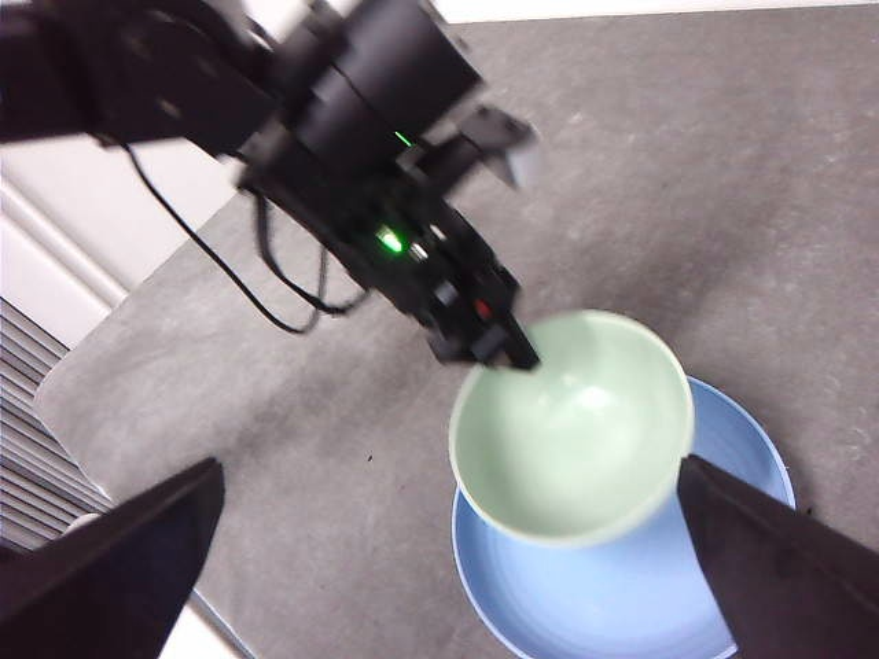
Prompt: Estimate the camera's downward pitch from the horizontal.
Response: 44 degrees.

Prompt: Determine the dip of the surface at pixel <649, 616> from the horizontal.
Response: 2 degrees.

